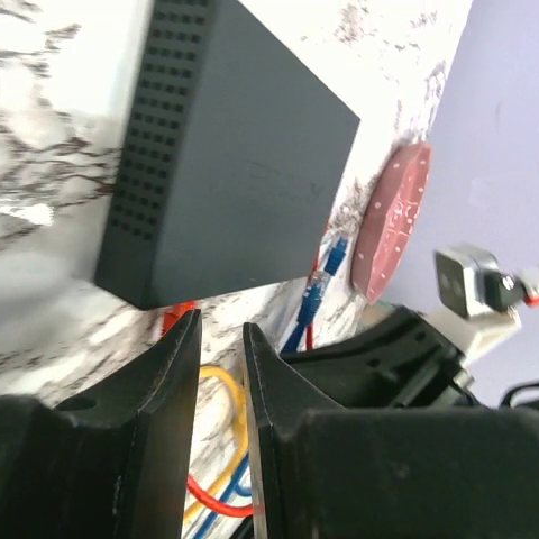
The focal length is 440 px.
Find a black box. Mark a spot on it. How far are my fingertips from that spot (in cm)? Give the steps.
Where the fingertips would meet: pixel (222, 330), depth ≈ 14.9 cm
Black box: pixel (239, 143), depth ≈ 15.7 cm
Forward = object depth − fingertip depth = 15.7 − 14.9 = 0.8 cm
Right of the fingertips ≈ 0.6 cm
Down from the fingertips ≈ -6.6 cm
Distance = √(forward² + right² + down²) = √(0.8² + 0.6² + (-6.6)²) = 6.7 cm
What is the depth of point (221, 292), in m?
0.18
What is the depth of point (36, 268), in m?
0.13
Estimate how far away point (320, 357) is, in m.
0.30
